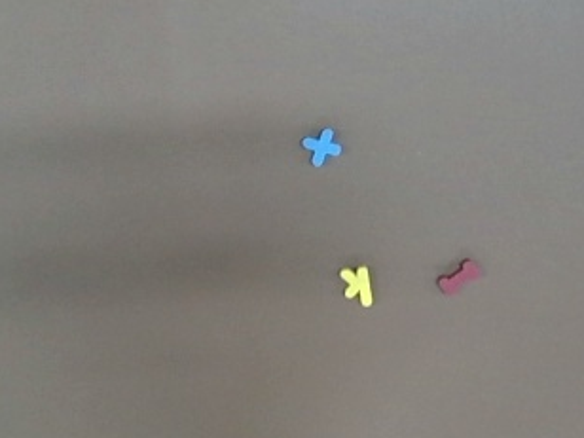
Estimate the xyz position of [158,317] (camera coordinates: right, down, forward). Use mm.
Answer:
(-110, 82, 616)

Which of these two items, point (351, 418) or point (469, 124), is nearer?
point (469, 124)

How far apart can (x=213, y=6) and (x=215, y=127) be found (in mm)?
91

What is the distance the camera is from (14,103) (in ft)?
1.88

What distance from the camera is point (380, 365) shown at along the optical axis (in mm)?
617

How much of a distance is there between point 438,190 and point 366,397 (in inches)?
7.42

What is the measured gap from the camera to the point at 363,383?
623mm

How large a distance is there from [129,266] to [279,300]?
0.411 feet

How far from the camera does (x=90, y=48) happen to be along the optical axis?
55.9cm

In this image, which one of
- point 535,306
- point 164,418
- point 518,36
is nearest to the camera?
point 518,36

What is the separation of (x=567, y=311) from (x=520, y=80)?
0.20m

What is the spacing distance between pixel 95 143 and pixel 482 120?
0.30 meters

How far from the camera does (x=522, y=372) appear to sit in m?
0.61

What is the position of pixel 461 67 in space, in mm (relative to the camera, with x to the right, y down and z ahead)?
(129, -115, 548)

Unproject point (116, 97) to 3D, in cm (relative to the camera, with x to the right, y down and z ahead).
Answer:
(-13.5, -9.4, 56.9)

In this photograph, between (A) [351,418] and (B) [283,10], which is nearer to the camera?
(B) [283,10]

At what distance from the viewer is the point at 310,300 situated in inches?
23.82

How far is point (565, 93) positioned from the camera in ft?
1.80

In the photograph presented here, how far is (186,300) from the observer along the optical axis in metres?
0.61

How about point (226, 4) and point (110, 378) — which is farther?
point (110, 378)

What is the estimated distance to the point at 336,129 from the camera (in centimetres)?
56.7

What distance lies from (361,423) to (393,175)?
0.22 metres

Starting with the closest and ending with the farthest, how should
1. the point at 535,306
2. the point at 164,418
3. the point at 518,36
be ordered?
1. the point at 518,36
2. the point at 535,306
3. the point at 164,418
